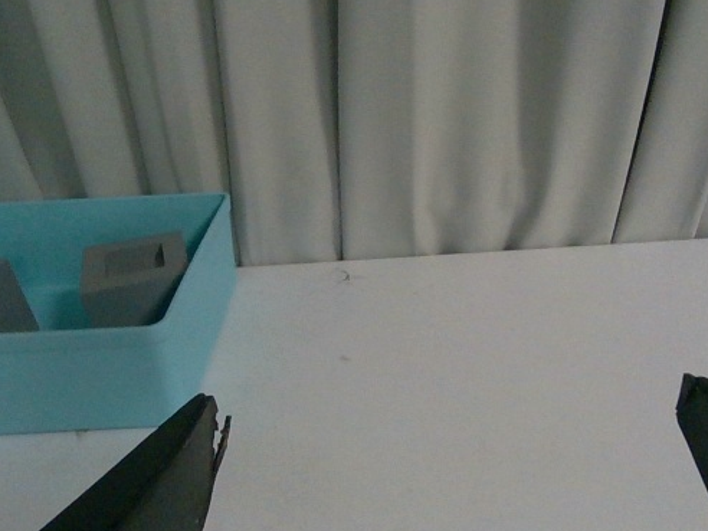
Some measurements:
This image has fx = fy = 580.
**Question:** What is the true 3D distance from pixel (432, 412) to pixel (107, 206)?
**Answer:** 39.3 cm.

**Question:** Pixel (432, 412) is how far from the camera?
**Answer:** 46.6 cm.

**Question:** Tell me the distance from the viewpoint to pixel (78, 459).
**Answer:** 44.5 cm.

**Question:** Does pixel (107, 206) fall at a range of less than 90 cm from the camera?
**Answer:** Yes.

